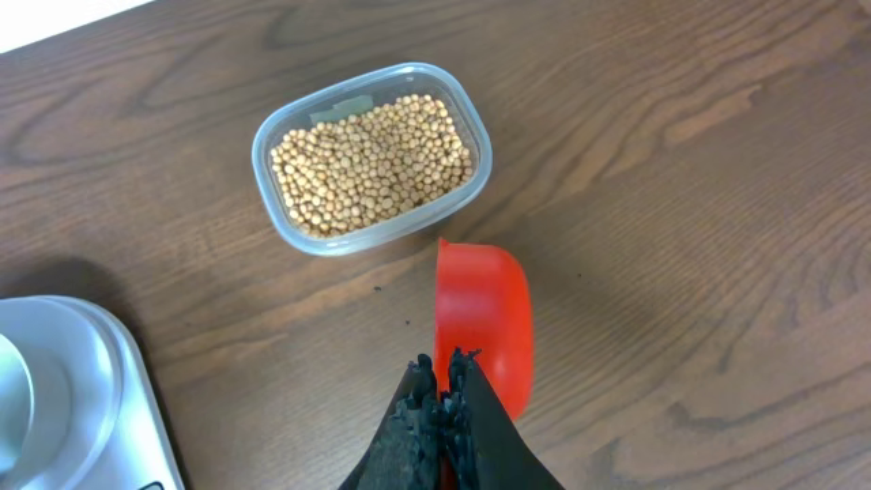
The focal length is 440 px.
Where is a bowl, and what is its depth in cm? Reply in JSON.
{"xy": [373, 89], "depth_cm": 32.7}
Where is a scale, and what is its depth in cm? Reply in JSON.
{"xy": [113, 455], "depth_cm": 29.2}
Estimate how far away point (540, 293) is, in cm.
35.3
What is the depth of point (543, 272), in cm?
35.8
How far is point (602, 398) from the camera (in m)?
0.33
